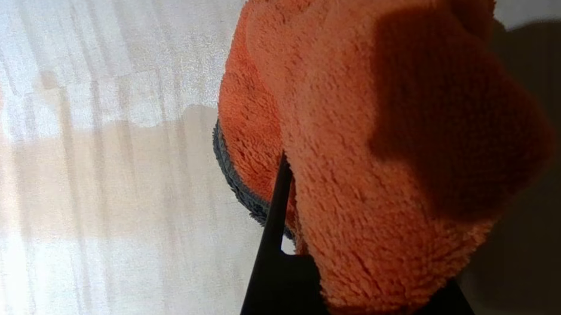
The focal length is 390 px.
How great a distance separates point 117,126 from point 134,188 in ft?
0.106

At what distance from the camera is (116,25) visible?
18.9 centimetres

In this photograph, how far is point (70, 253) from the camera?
220 millimetres

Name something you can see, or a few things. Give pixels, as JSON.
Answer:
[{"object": "cloth", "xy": [386, 133]}]

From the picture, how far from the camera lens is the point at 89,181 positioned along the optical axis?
208 millimetres

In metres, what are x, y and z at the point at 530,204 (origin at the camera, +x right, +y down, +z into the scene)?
(0.104, 0.020, 0.152)

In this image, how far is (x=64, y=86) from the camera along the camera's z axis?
0.202m

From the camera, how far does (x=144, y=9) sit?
0.184 meters

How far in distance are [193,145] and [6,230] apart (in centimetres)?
13.0

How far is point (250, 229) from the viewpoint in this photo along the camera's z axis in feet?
0.625

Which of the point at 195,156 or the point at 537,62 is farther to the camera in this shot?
the point at 195,156

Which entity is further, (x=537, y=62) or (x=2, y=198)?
(x=2, y=198)

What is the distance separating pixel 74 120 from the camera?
0.669 ft

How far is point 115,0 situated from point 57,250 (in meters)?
0.140

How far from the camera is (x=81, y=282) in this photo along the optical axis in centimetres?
22.2

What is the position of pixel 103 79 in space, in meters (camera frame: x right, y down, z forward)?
(-0.087, -0.039, 0.196)

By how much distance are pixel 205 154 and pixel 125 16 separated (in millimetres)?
76
